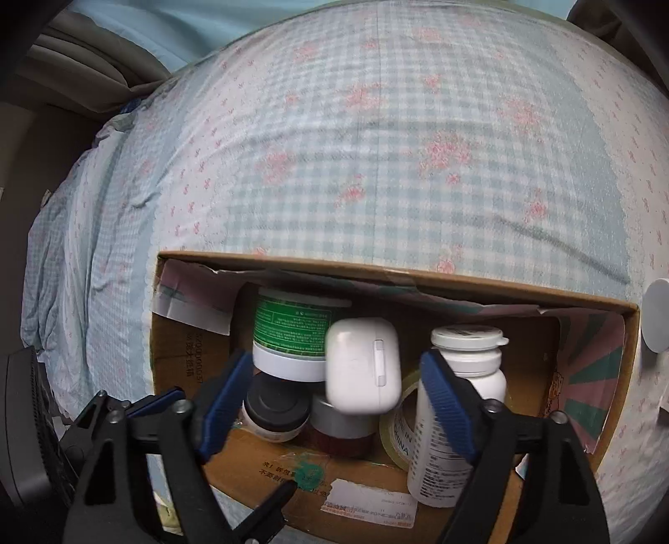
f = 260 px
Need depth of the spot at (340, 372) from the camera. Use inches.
About 4.6 inches.
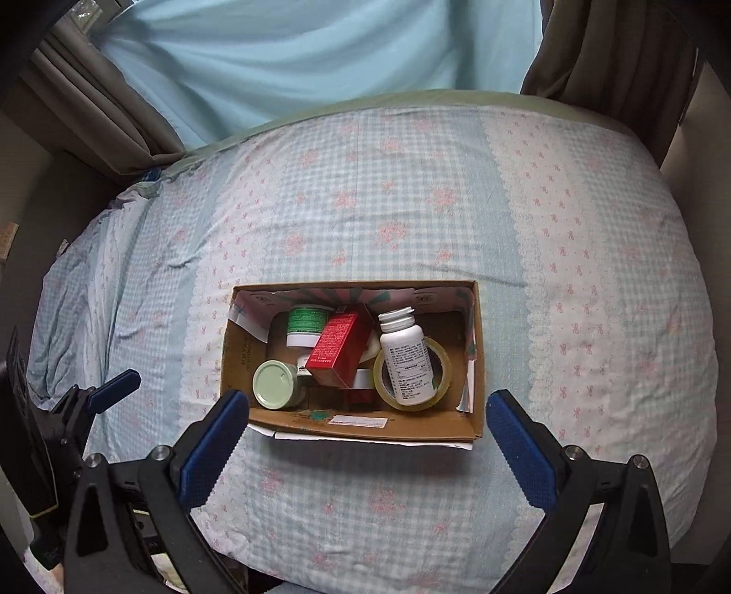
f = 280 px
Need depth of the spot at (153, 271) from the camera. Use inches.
About 22.4 inches.
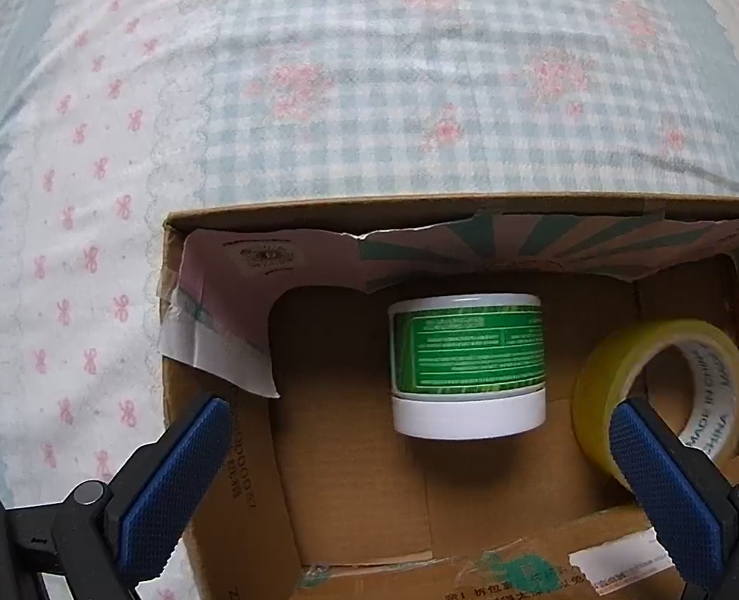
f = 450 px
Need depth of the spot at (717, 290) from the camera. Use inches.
About 8.8 inches.
